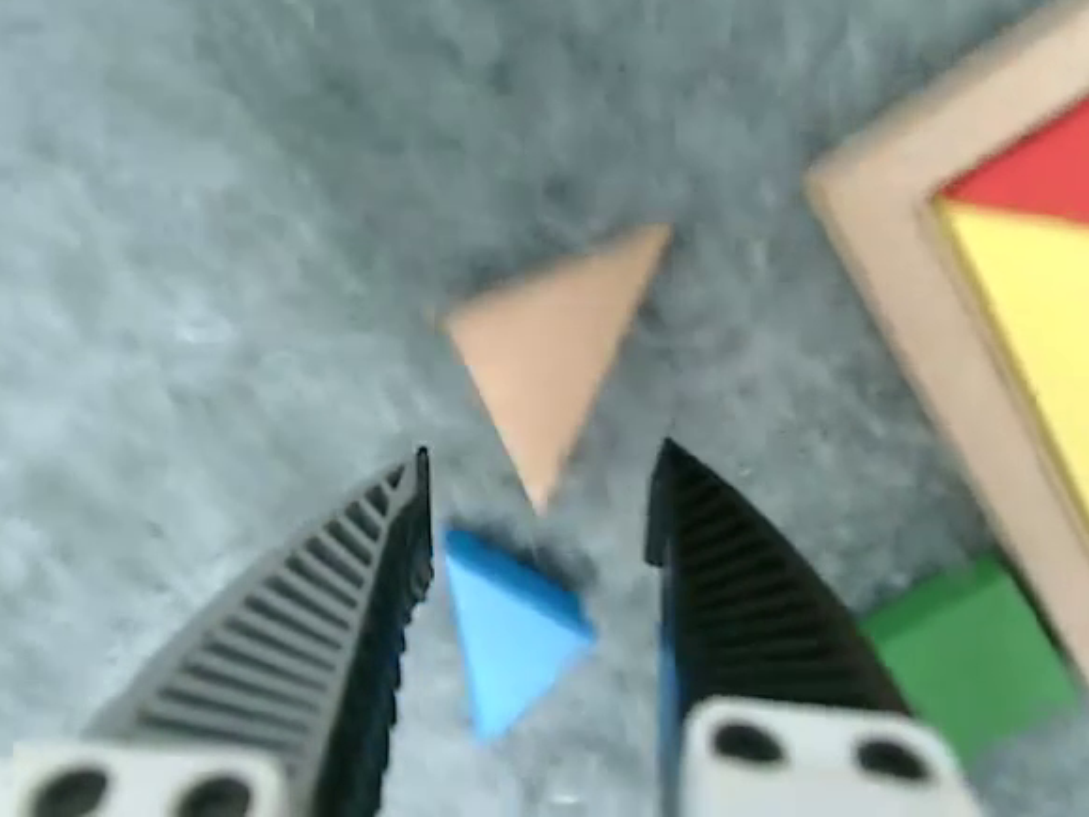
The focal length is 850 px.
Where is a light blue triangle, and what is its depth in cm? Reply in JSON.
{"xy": [510, 625], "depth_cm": 14.3}
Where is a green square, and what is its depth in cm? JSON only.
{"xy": [971, 654], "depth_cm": 14.7}
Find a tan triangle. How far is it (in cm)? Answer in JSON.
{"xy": [553, 339], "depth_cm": 11.9}
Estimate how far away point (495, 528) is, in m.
0.143
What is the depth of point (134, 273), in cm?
12.6
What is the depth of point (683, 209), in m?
0.121
